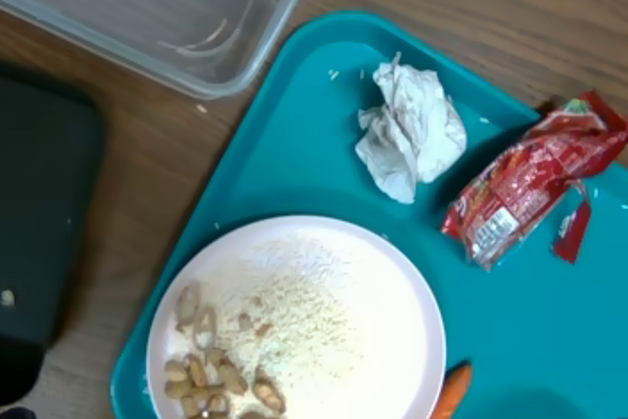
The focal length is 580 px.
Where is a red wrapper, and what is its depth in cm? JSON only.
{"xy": [568, 147], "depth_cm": 35.3}
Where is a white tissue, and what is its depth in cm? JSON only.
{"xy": [411, 147], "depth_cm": 32.7}
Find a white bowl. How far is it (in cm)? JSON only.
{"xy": [386, 289], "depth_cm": 36.9}
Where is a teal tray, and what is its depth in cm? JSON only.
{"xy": [573, 332], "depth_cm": 40.2}
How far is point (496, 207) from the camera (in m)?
0.360
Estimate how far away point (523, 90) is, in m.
0.372
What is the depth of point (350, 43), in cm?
35.0
